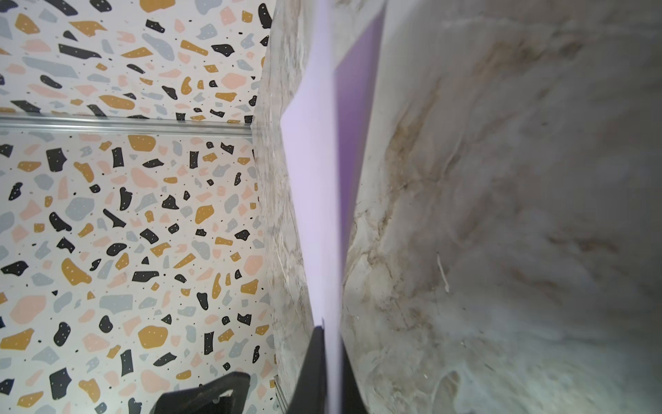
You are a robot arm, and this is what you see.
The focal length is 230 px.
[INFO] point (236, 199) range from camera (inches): 29.2
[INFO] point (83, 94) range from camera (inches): 21.5
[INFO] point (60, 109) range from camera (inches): 22.7
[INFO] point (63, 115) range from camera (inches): 23.4
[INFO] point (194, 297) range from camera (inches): 25.8
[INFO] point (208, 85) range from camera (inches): 22.9
